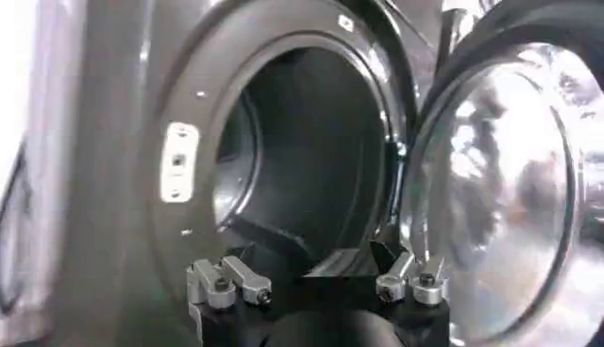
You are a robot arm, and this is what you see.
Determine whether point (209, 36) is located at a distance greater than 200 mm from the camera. Yep
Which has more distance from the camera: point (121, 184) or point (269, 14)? point (269, 14)
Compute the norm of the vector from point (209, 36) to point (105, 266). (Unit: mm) 253
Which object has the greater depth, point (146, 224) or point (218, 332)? point (146, 224)
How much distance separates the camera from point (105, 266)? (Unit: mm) 295
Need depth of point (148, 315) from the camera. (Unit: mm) 316
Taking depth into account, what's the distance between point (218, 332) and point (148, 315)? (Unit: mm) 231
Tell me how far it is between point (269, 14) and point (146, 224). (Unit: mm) 270
